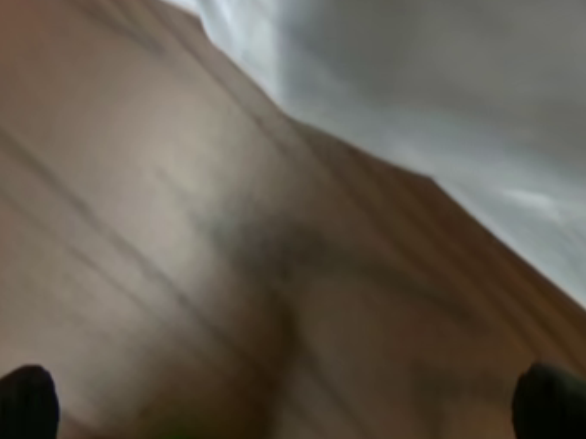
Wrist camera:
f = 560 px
| the surface at (88, 59) z-depth | 18.2 centimeters. |
| est. distance the surface at (507, 229) to the surface at (493, 95) | 4.8 centimeters. |
| greater camera distance (the surface at (174, 436), the surface at (19, 88)) | The surface at (174, 436). |
| camera depth of the surface at (307, 21) | 17.0 centimeters. |
| the surface at (507, 229) vs the surface at (69, 407) nearer | The surface at (507, 229). |
| the surface at (493, 95) observed depth | 17.5 centimeters. |
| estimated 3D distance, the surface at (69, 407) to the surface at (19, 88) | 14.6 centimeters. |
| dist the surface at (174, 436) to the surface at (307, 21) | 19.0 centimeters. |
